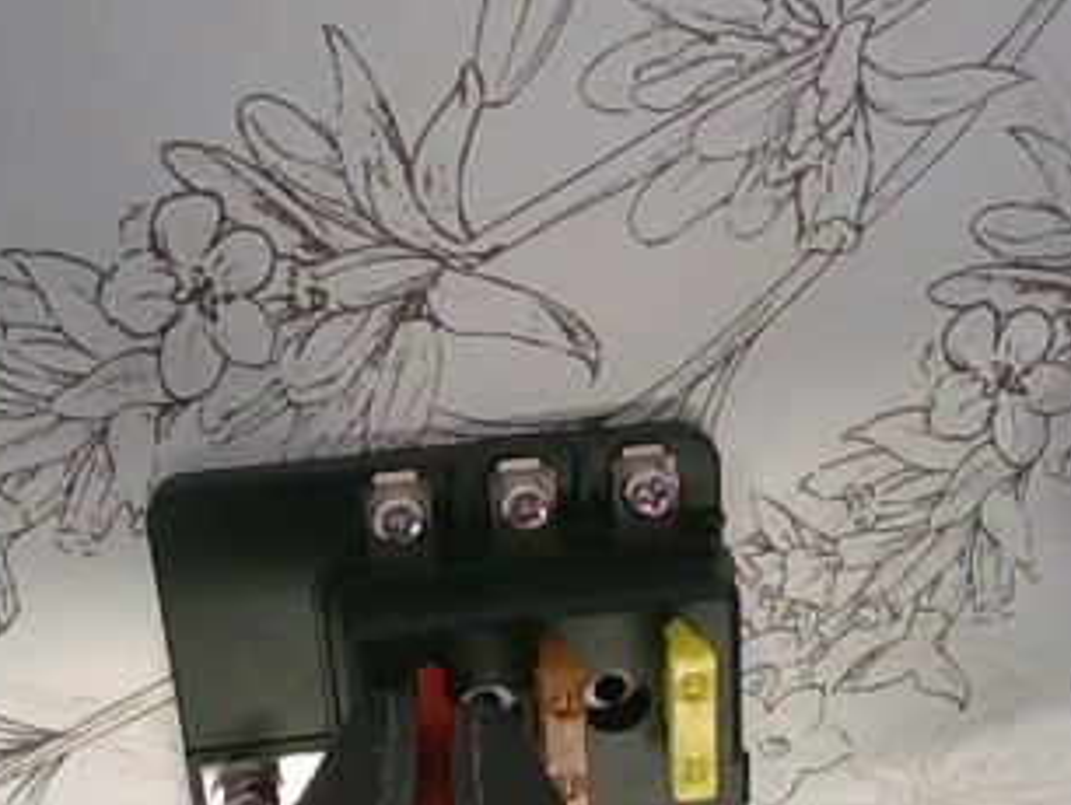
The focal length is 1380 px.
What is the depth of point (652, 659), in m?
0.16
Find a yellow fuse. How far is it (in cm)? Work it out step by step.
Location: (691, 670)
Endpoints: (691, 631), (691, 799)
Size in pixels = 799 - 631 = 168 px
True size ~ 2.1 cm
Depth = focal length * true size / size in pixels = 1380 * 2.1 / 168 = 17.2 cm
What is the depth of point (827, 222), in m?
0.17
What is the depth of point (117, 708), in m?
0.18
